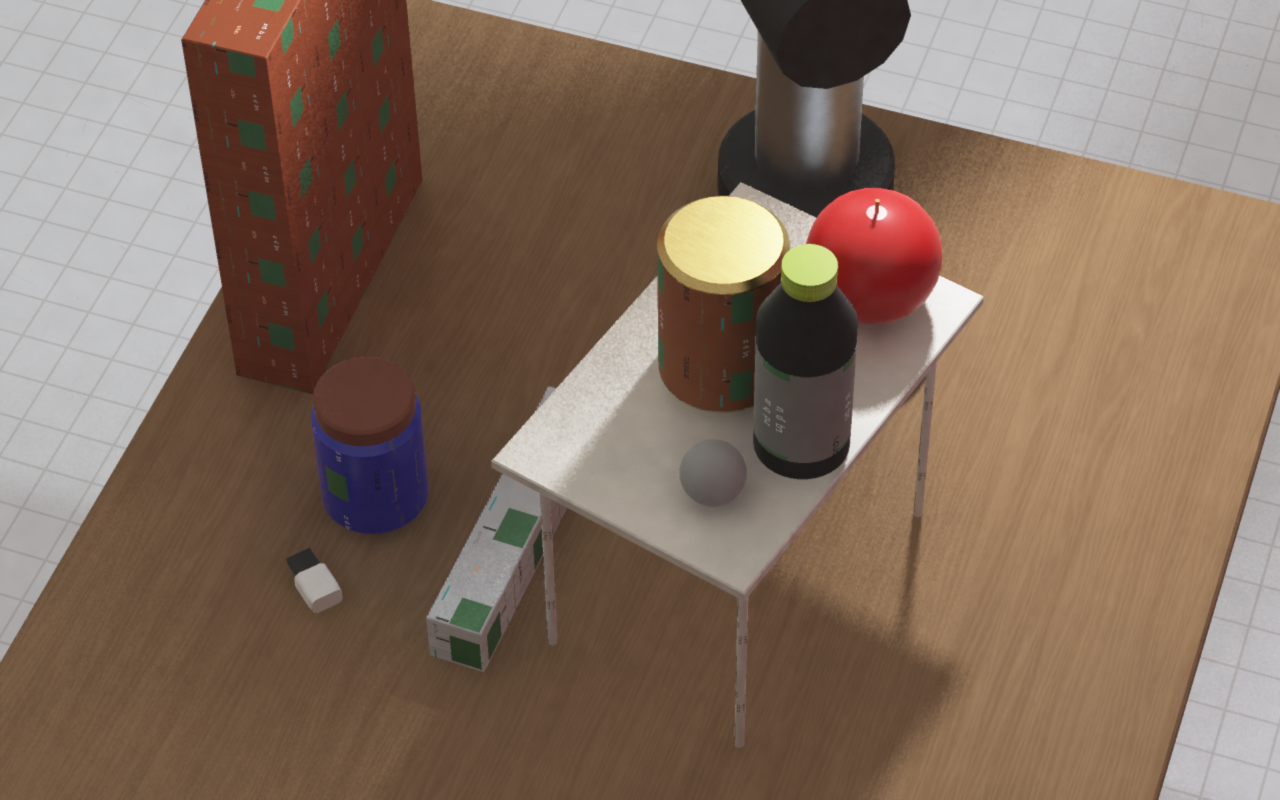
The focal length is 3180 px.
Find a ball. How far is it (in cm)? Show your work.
Pixel: (713, 472)
Edge pixels: (680, 472), (746, 472)
Apparent span = 746 - 680 = 66 px
Real span ~ 3.7 cm
Distance from the camera = focal length * real span / apparent span = 3180 * 3.7 / 66 = 178.3 cm
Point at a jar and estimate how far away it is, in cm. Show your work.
Pixel: (369, 445)
Edge pixels: (358, 357), (380, 532)
Apparent span = sqrt((380 - 358)**2 + (532 - 357)**2) = 176 px
Real span ~ 11.5 cm
Distance from the camera = focal length * real span / apparent span = 3180 * 11.5 / 176 = 207.8 cm
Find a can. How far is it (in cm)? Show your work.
Pixel: (715, 298)
Edge pixels: (687, 403), (734, 197)
Apparent span = sqrt((734 - 687)**2 + (403 - 197)**2) = 211 px
Real span ~ 12.4 cm
Distance from the camera = focal length * real span / apparent span = 3180 * 12.4 / 211 = 186.9 cm
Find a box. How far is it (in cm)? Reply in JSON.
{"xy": [301, 166], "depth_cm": 196.9}
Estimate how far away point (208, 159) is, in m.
1.95
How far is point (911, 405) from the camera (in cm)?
208.8
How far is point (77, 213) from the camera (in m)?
3.27
